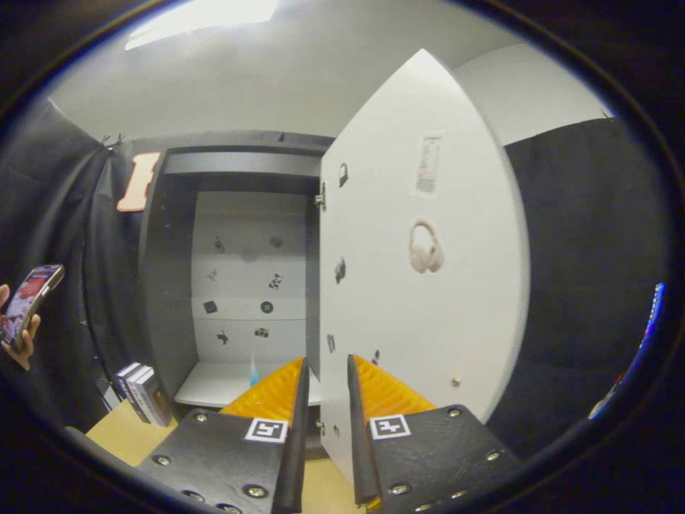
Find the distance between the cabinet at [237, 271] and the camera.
roughly 26.8 in
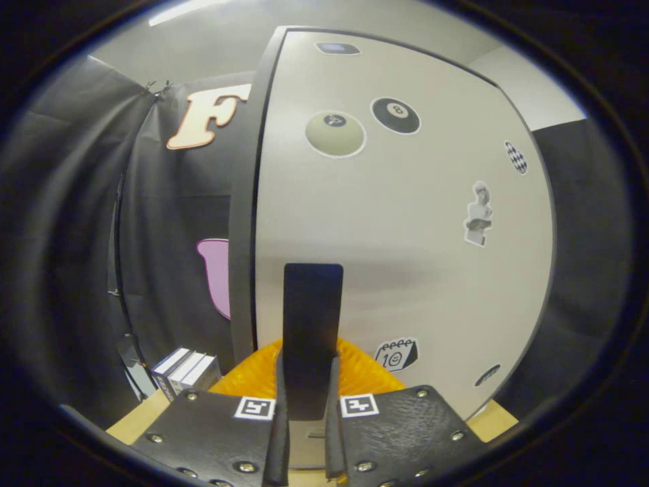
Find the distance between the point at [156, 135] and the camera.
roughly 18.8 in
